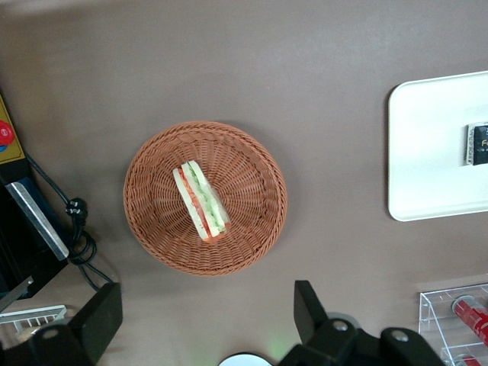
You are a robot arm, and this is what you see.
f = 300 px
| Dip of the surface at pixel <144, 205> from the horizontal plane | 60 degrees |
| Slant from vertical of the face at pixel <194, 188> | 48 degrees |
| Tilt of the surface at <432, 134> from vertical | 89 degrees |
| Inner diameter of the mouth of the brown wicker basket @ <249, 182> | 28cm |
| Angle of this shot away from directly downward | 16 degrees |
